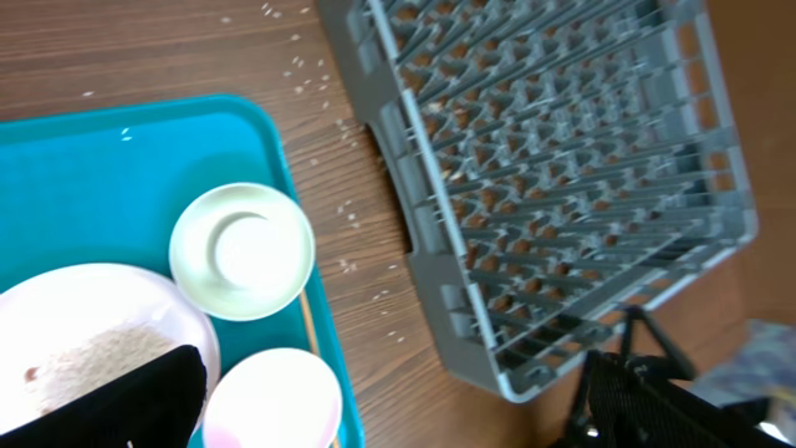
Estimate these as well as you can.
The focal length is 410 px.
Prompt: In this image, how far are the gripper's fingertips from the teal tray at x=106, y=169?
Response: 370 mm

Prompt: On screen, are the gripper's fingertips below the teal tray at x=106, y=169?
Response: yes

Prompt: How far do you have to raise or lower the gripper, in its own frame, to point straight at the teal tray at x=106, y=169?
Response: down: 39 mm

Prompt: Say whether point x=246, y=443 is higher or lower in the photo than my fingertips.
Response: lower

